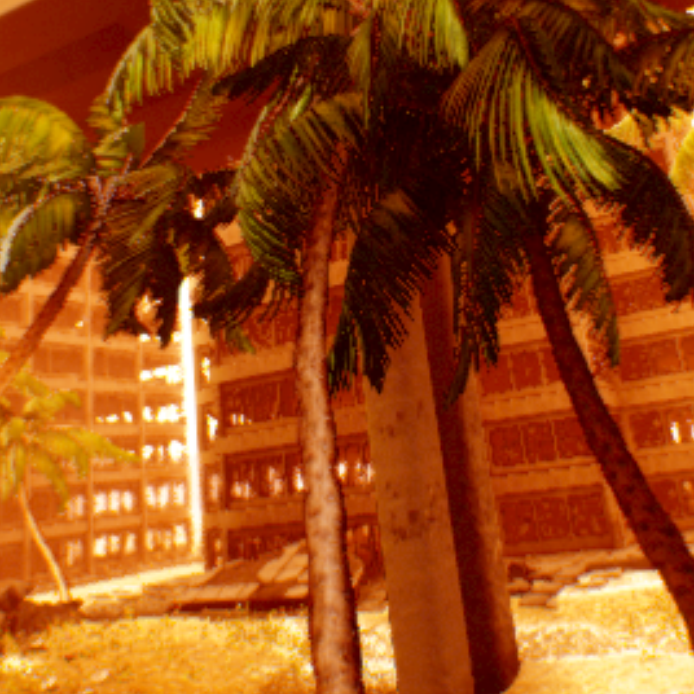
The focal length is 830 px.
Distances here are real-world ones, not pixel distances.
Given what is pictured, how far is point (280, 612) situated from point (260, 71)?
874 inches

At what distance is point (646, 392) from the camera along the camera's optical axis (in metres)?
38.0

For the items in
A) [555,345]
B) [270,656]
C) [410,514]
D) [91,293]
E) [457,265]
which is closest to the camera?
[555,345]

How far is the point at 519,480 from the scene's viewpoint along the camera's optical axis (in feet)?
117

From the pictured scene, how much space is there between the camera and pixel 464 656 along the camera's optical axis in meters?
17.9

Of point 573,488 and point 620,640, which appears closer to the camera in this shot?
point 620,640

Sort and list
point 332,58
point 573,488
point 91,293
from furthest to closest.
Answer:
point 91,293 → point 573,488 → point 332,58

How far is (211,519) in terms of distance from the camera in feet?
141

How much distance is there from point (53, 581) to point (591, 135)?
54431mm

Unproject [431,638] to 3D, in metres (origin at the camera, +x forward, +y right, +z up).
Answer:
(17.23, 1.69, -5.46)

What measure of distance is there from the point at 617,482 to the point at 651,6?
18.4 ft

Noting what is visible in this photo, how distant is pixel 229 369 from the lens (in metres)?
37.0

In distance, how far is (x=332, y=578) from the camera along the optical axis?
6811 mm

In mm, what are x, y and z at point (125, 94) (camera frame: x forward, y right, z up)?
(9437, -2581, 2997)

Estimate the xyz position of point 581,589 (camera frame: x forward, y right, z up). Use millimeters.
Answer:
(26017, 7054, -6943)

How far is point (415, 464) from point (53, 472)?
1830 cm

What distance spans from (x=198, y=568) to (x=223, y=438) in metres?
19.6

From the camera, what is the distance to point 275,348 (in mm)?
36154

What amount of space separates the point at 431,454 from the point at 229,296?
26.4 feet

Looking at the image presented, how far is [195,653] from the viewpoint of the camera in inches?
843

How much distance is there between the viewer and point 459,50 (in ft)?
20.7

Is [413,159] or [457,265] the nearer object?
[413,159]

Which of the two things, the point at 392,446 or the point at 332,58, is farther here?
the point at 392,446
